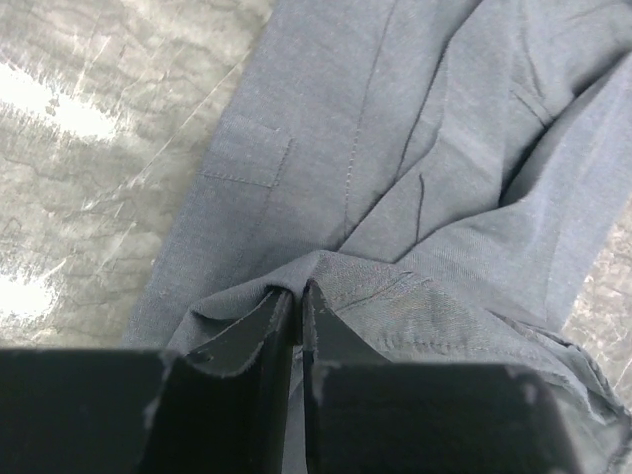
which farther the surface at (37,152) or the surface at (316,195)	surface at (316,195)
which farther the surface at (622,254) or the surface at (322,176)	surface at (622,254)
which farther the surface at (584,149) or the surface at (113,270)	surface at (584,149)
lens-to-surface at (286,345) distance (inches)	4.9
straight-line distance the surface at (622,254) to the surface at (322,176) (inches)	10.7
